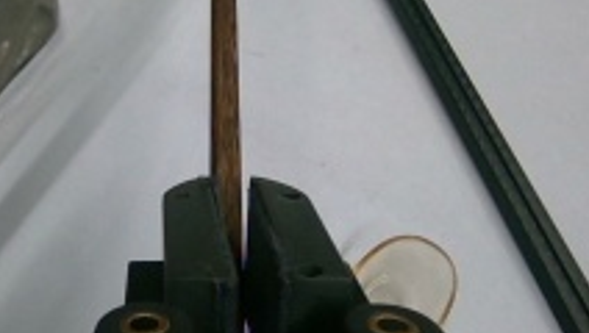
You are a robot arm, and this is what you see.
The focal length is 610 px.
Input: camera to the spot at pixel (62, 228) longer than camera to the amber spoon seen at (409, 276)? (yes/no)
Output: no
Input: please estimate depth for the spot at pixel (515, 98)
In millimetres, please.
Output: Estimated at 236 mm.
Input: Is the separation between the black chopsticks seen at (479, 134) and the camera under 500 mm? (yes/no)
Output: yes
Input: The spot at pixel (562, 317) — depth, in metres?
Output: That's 0.197 m.
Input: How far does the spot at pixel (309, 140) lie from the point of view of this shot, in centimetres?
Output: The depth is 20.3 cm.
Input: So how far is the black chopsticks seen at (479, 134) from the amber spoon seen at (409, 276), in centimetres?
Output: Close to 5.9 cm.
